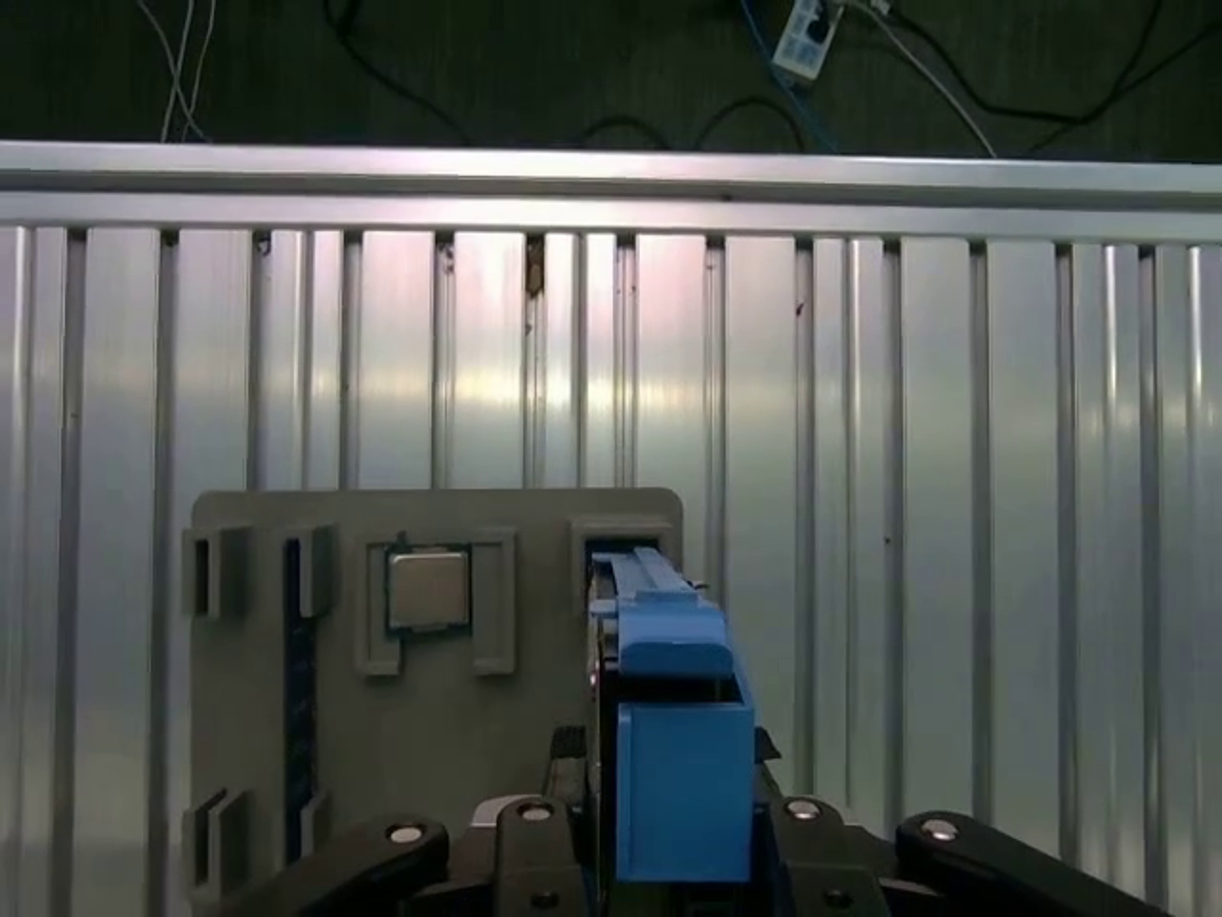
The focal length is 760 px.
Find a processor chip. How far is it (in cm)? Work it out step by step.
Position in the image: (428, 589)
Edges: (428, 549), (428, 631)
Span in the image = 631 - 549 = 82 px
Physical span ~ 3.4 cm
Depth = focal length * physical span / span in the image = 760 * 3.4 / 82 = 31.5 cm
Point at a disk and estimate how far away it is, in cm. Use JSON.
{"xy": [671, 726], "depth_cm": 11.3}
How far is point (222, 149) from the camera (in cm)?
33.0
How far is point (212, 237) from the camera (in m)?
0.330
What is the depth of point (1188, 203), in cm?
34.4
